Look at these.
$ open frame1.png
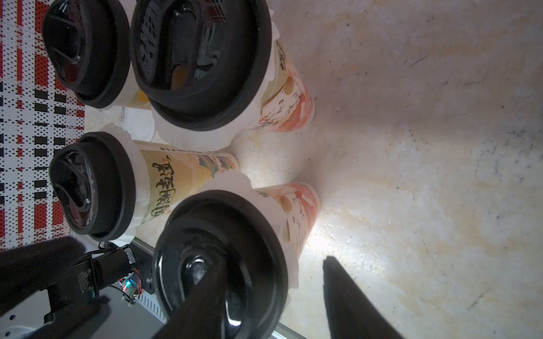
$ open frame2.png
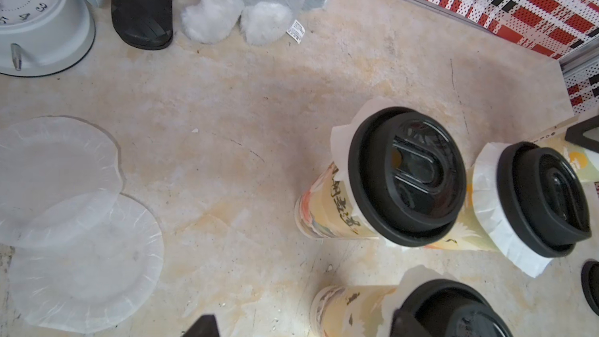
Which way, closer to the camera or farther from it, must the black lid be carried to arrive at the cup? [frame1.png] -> Farther.
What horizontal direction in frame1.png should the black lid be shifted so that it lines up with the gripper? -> Right.
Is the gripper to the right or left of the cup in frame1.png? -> Right.
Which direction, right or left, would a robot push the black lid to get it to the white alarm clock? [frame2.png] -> Left.
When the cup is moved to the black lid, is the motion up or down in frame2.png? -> Up.
